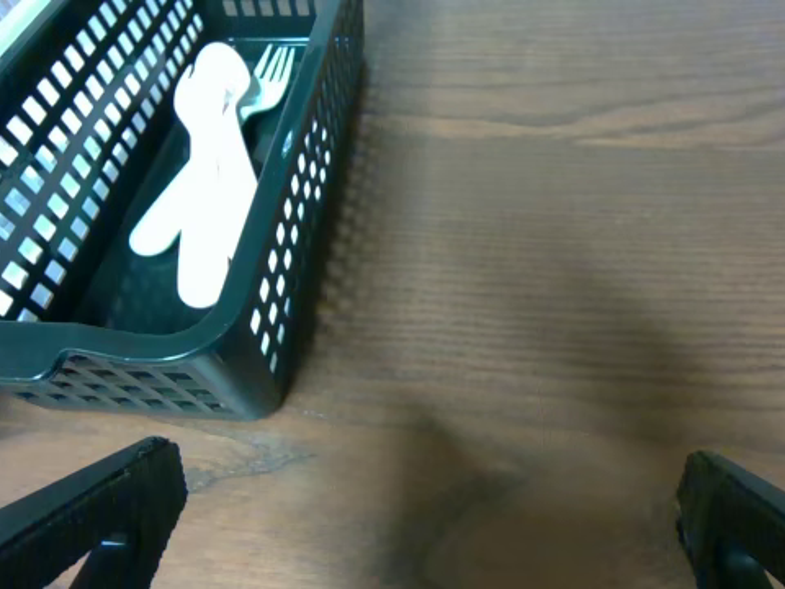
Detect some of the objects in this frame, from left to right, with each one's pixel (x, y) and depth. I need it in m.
1. white plastic spoon: [219, 67], 0.303 m
2. white plastic spoon: [228, 174], 0.268 m
3. white plastic fork: [272, 71], 0.330 m

